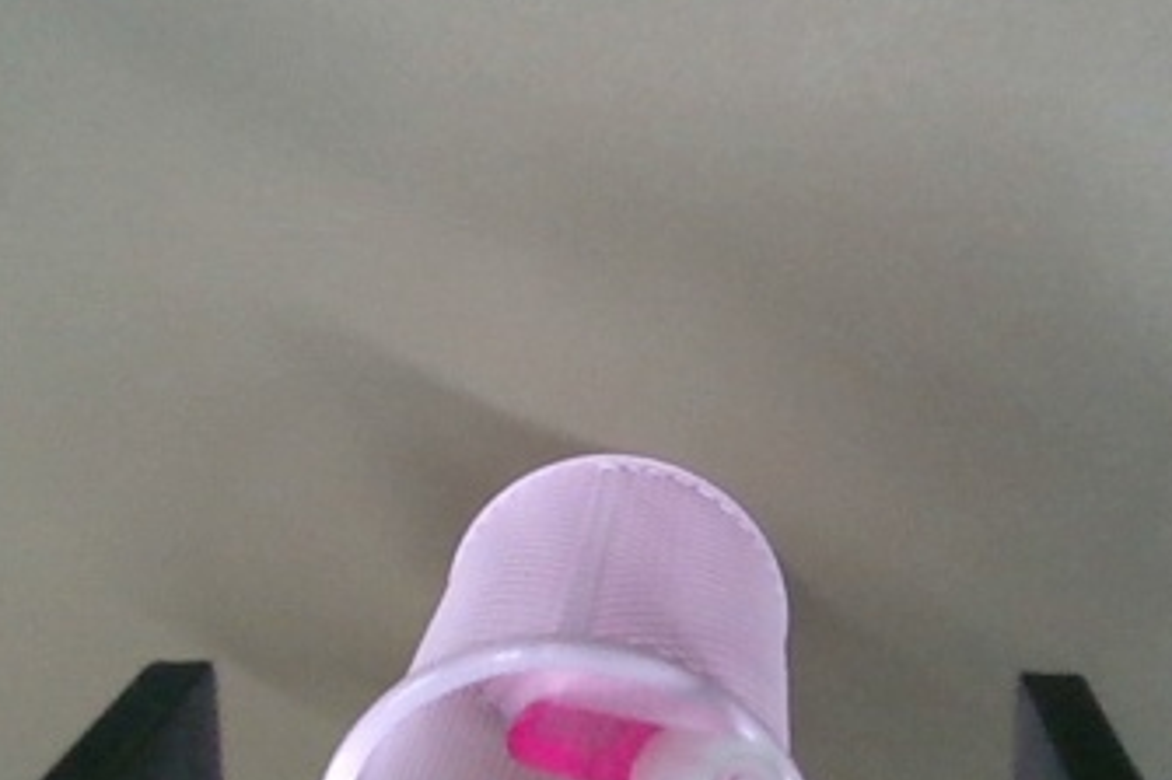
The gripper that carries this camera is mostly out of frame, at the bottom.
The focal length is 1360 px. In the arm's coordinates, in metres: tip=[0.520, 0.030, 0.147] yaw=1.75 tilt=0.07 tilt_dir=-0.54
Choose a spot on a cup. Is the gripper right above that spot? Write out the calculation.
Cup: at (624, 561)
Where the gripper would land: (689, 421)
Gap right in the picture ≈ -0.011 m
Gap up in the picture ≈ -0.014 m
Picture right, in the arm's axes = (cos(yaw), sin(yaw)) = (cos(1.75), sin(1.75)) = (-0.178, 0.984)
Picture up, in the arm's axes = (-sin(yaw), cos(yaw)) = (-0.984, -0.178)
Move = gap right × picture right + gap up × picture up = -0.011 × (-0.178, 0.984) + (-0.014) × (-0.984, -0.178) = (0.016, -0.008) m
New position = tip + move = (0.520, 0.030) + (0.016, -0.008) = (0.536, 0.022) m
Length of the move = √(0.016² + (-0.008)²) = 0.018 m
Lined up (within 0.02 m)? 0.018 < 0.02, so yes
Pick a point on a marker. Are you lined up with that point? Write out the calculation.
Marker: at (596, 739)
Where the gripper would land: (689, 421)
Gap right in the picture ≈ -0.021 m
Gap up in the picture ≈ -0.064 m
Picture right, in the arm's axes = (cos(yaw), sin(yaw)) = (cos(1.75), sin(1.75)) = (-0.178, 0.984)
Picture up, in the arm's axes = (-sin(yaw), cos(yaw)) = (-0.984, -0.178)
Move = gap right × picture right + gap up × picture up = -0.021 × (-0.178, 0.984) + (-0.064) × (-0.984, -0.178) = (0.067, -0.009) m
New position = tip + move = (0.520, 0.030) + (0.067, -0.009) = (0.587, 0.021) m
Length of the move = √(0.067² + (-0.009)²) = 0.068 m
Lined up (within 0.02 m)? 0.068 ≥ 0.02, so no
